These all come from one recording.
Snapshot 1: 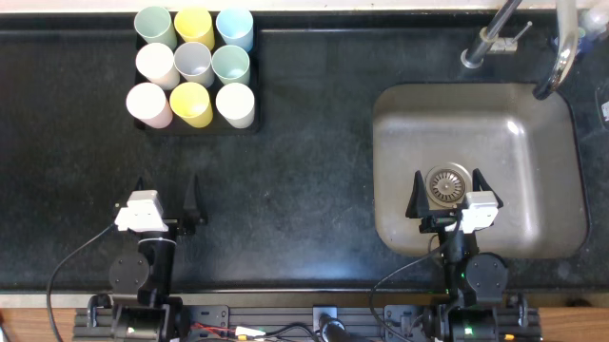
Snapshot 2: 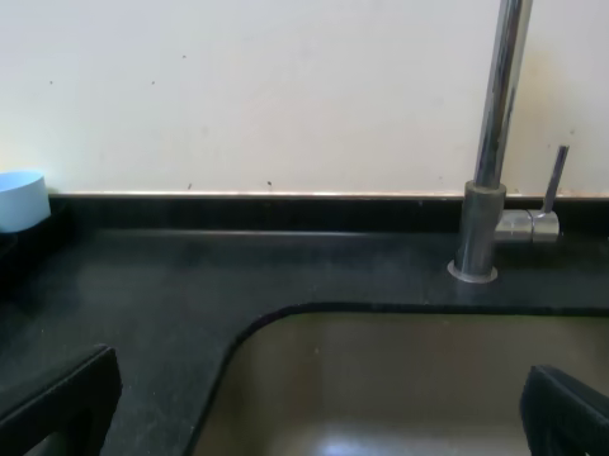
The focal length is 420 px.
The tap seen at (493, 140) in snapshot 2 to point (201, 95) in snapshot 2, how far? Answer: 30.9 cm
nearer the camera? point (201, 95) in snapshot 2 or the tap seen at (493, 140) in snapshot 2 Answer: The tap seen at (493, 140) in snapshot 2
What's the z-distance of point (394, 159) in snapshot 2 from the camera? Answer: 46.9 cm
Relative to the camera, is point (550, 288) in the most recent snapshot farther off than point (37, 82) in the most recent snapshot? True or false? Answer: False
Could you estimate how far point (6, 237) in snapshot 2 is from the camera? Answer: 44.5 cm
